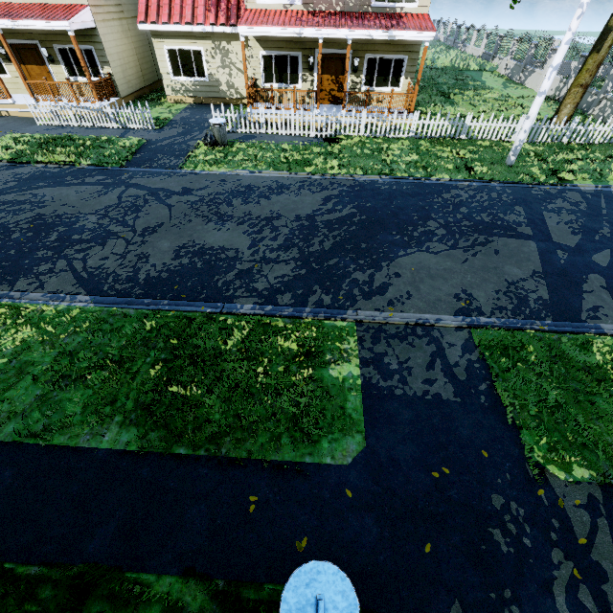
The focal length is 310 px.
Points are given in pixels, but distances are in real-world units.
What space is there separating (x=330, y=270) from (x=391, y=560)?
17.6ft

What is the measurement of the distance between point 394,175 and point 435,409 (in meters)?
9.06

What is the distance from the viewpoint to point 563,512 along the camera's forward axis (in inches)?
150

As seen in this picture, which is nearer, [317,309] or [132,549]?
[132,549]

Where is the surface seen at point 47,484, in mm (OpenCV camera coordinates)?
(-3333, 2286, 3943)

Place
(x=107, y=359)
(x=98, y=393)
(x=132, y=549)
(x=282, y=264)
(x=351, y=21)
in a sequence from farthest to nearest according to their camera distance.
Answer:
(x=351, y=21)
(x=282, y=264)
(x=107, y=359)
(x=98, y=393)
(x=132, y=549)

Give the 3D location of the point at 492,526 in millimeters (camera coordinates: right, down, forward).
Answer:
(2256, 2661, 3711)

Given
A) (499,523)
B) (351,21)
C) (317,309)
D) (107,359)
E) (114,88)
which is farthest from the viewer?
(114,88)

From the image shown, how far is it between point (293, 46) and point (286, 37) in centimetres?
43

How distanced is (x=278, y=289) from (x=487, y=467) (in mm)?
4809

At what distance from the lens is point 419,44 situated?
14086mm

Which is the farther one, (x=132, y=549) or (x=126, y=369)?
(x=126, y=369)

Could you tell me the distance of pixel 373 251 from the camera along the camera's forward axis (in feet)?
25.9

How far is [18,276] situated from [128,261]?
2327mm

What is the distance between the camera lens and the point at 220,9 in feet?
46.6

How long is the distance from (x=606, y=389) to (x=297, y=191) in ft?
29.7

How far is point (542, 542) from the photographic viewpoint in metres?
3.61

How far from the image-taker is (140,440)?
4363mm

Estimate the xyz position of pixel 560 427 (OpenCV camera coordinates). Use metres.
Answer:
(3.83, 1.83, 4.62)

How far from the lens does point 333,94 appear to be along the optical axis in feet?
51.5

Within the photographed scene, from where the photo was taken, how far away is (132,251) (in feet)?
25.3

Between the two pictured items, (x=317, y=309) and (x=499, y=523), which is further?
(x=317, y=309)

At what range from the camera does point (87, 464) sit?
4.12 m
